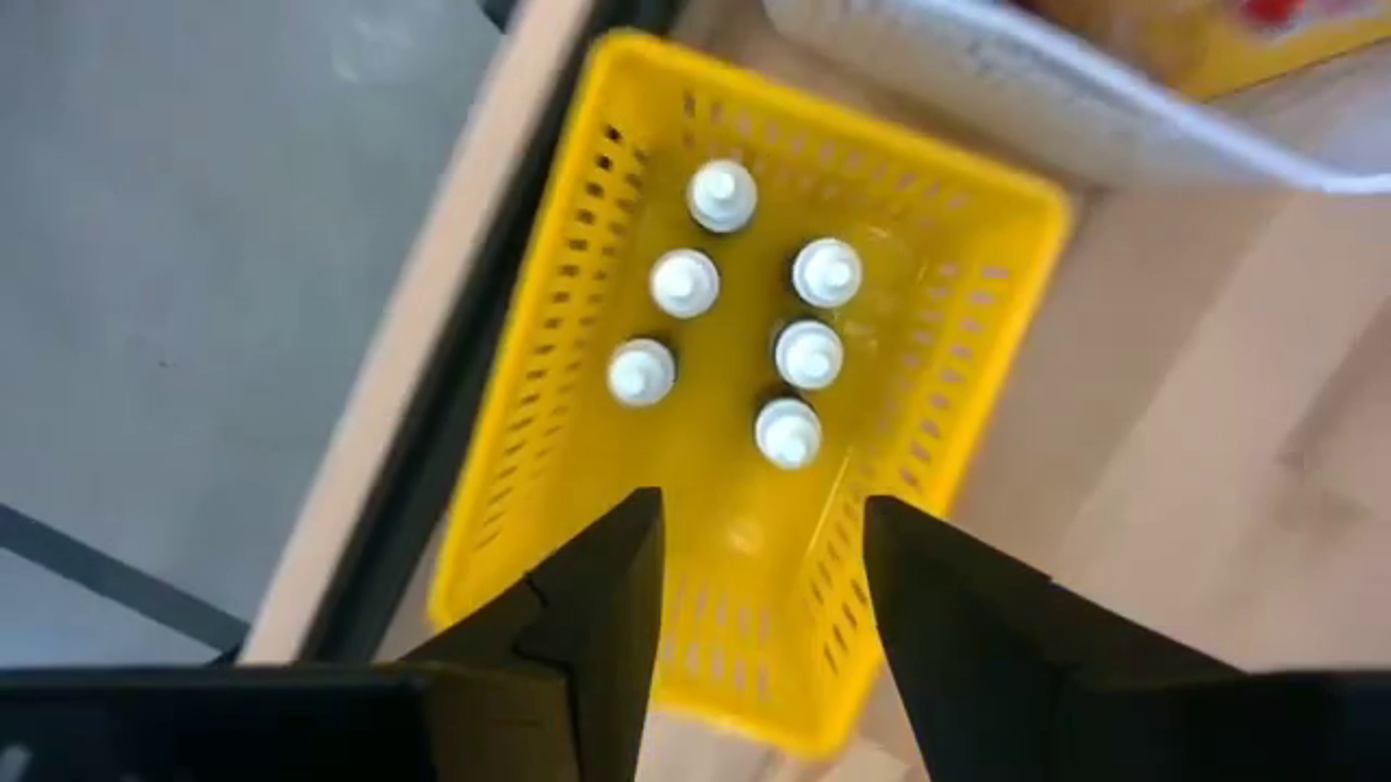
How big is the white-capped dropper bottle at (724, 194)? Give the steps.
True size: about 1.8 cm
Opposite edges: (698, 222), (747, 172)
Size in pixels = sqrt((747 - 698)^2 + (222 - 172)^2) = 70 px
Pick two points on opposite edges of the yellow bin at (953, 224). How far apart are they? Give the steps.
True size: about 11.5 cm
Opposite edges: (508, 318), (960, 482)
Size in pixels = sqrt((960 - 508)^2 + (482 - 318)^2) = 481 px
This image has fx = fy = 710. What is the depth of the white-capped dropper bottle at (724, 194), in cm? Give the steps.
Depth = focal length * true size / size in pixels = 710 * 1.8 / 70 = 18.3 cm
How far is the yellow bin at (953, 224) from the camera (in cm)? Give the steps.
Depth = focal length * true size / size in pixels = 710 * 11.5 / 481 = 17.0 cm
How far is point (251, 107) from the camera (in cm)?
102.1
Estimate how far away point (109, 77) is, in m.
1.023
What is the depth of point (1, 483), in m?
1.151
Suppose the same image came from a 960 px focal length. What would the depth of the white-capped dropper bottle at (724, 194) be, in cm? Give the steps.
Depth = focal length * true size / size in pixels = 960 * 1.8 / 70 = 24.7 cm
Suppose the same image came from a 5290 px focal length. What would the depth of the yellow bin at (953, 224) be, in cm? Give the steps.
Depth = focal length * true size / size in pixels = 5290 * 11.5 / 481 = 126.5 cm
